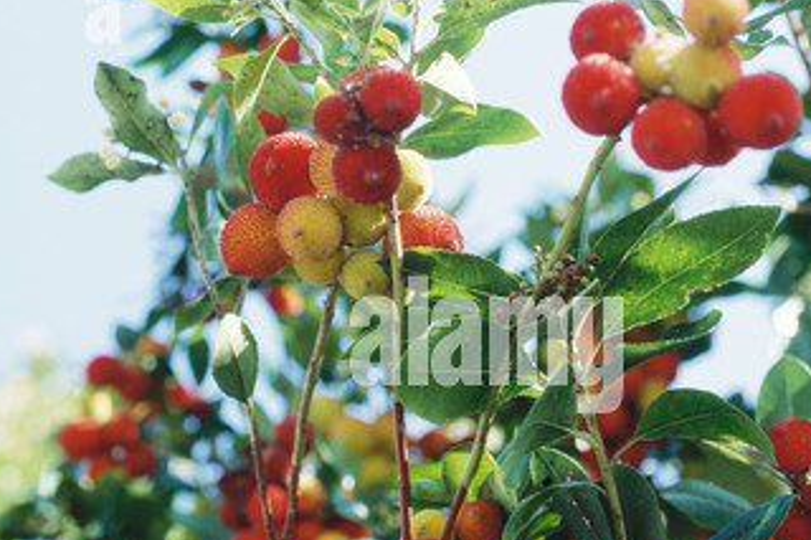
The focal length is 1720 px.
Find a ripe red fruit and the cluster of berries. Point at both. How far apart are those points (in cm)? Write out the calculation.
Ripe red fruit: pixel (761, 110), depth ≈ 39.9 cm
Cluster of berries: pixel (677, 82), depth ≈ 41.2 cm
Gap in the image plane ≈ 2.0 cm
Depth gap = 41.2 - 39.9 = 1.3 cm
Straight-line distance = √(gap in the image plane² + depth gap²) = √(2.0² + 1.3²) = 2.4 cm
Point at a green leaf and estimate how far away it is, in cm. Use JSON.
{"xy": [685, 262], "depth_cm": 45.6}
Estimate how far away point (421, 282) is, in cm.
45.3
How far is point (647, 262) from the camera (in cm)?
45.9
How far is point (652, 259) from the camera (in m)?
0.458
